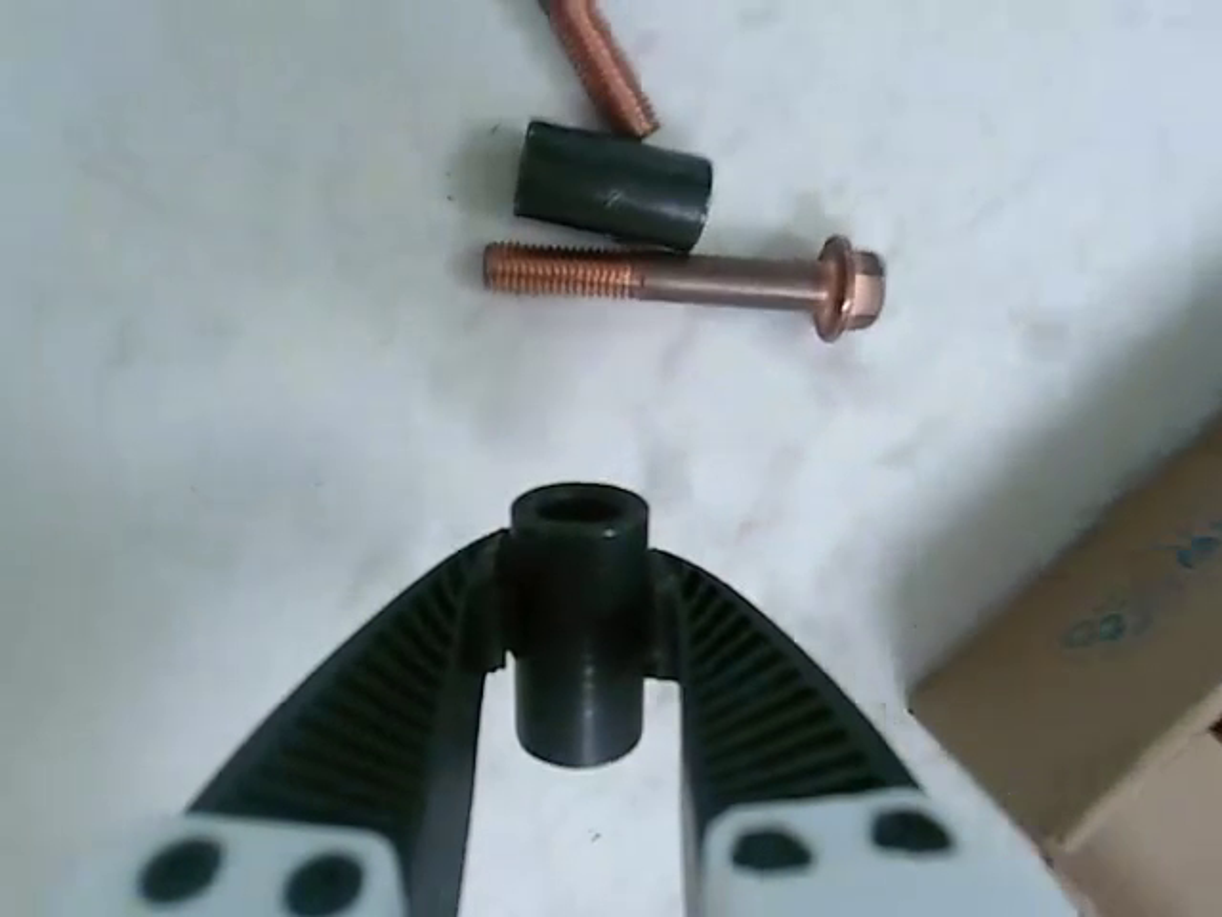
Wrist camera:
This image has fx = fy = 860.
Planning a pinch grasp on the black sleeve at [579, 652]: how wide is it (cm)?
2.2
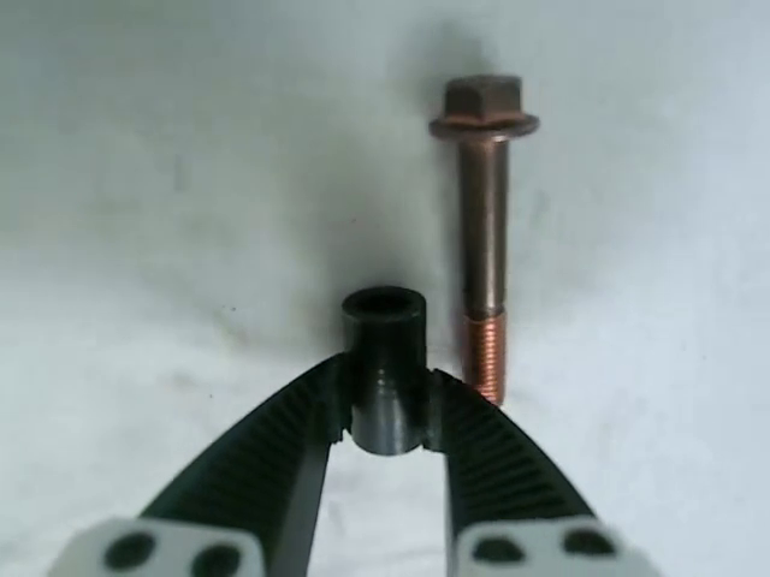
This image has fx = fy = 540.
Planning a pinch grasp on the short black sleeve at [385, 328]: how wide is it (cm)?
1.8
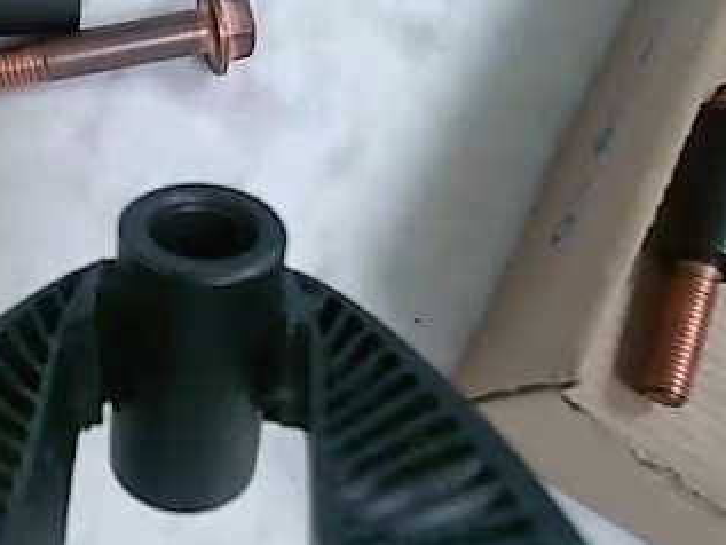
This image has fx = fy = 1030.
Planning a pinch grasp on the sleeve at [195, 388]: how wide is it (cm)?
2.2
